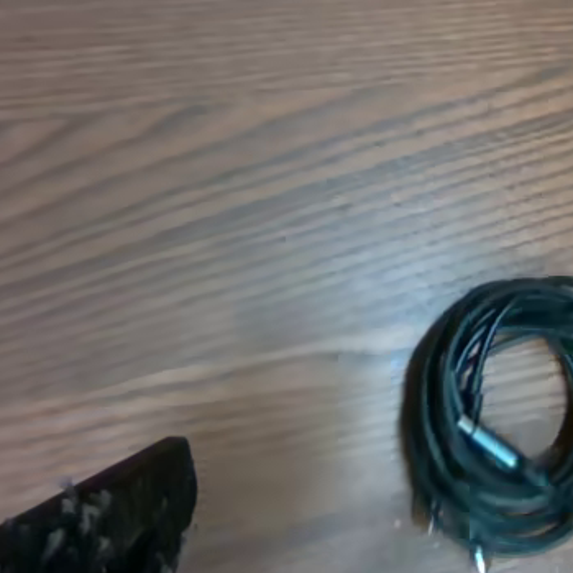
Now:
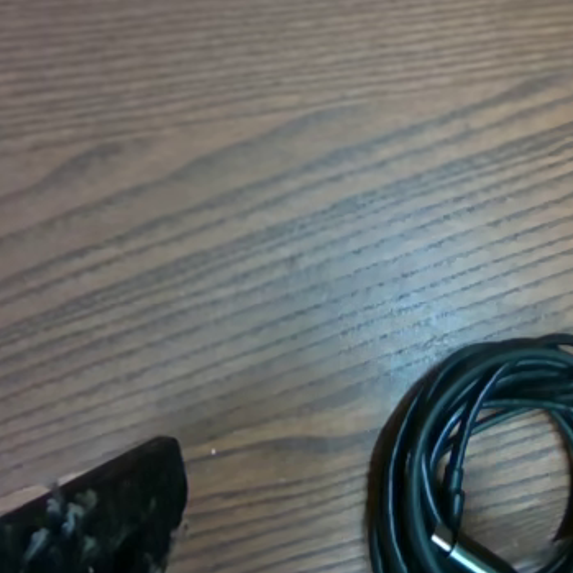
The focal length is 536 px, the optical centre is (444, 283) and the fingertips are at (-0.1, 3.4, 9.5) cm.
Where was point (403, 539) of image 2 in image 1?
[435, 425]
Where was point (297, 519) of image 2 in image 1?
[346, 416]
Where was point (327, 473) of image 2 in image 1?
[371, 381]
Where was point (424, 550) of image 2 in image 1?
[452, 434]
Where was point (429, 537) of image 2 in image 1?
[456, 423]
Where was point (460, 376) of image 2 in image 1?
[481, 304]
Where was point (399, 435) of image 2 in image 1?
[431, 350]
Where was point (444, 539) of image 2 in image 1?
[467, 424]
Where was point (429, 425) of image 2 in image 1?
[456, 339]
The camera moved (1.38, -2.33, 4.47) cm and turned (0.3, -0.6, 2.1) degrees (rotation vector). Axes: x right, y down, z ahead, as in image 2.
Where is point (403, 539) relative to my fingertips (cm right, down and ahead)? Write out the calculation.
Same point in image 1: (435, 425)
Lens distortion: small
Corrected for the turn = (435, 425) rotated by (-0.3, 0.6, -2.1) degrees = (446, 428)
Parallax in y = 428 - 539 = -111 px
Pixels from centre = 428 - 283 = 145 px
Depth = (focal length * move down - pixels from centre * move ahead) / parallax = (536 * (-2.33) - 145 * 4.47) / (-111) = (-1248.88 - 648.15) / (-111) = -1897.03 / (-111) = 17.1 cm
Right of the camera = (x - centre x) * depth / focal length = (403 - 444) * 17.1 / 536 = -1.3 cm
Down from the camera = (y - centre y) * depth / focal length = (539 - 283) * 17.1 / 536 = 8.2 cm
From the fingertips = (right, down, depth) - fingertips = (-1.3, 8.2, 17.1) - (-0.1, 3.4, 9.5) = (-1.2, 4.8, 7.6) cm
Between the fingers? no
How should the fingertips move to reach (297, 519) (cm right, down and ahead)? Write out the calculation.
Same point in image 1: (346, 416)
Lens distortion: small
Corrected for the turn = (346, 416) rotated by (-0.3, 0.6, -2.1) degrees = (357, 422)
Parallax in y = 422 - 519 = -97 px
Pixels from centre = 422 - 283 = 139 px
Depth = (focal length * move down - pixels from centre * move ahead) / parallax = (536 * (-2.33) - 139 * 4.47) / (-97) = (-1248.88 - 621.33) / (-97) = -1870.21 / (-97) = 19.3 cm
Right of the camera = (x - centre x) * depth / focal length = (297 - 444) * 19.3 / 536 = -5.3 cm
Down from the camera = (y - centre y) * depth / focal length = (519 - 283) * 19.3 / 536 = 8.5 cm
From the fingertips = (right, down, depth) - fingertips = (-5.3, 8.5, 19.3) - (-0.1, 3.4, 9.5) = (-5.2, 5.1, 9.8) cm
Between the fingers? no
